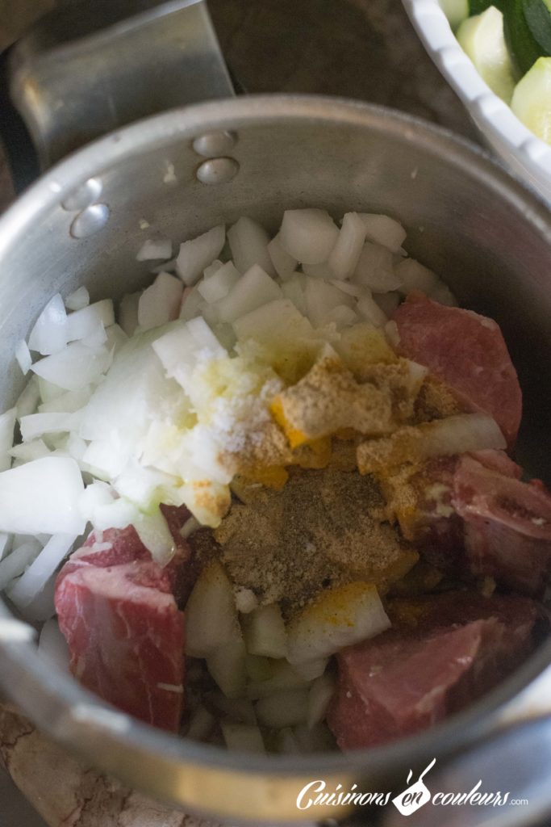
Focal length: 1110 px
(1) how big is the diced onion piece at [432, 442] lengthwise
Use centimetres.
Solution: about 4.7 cm
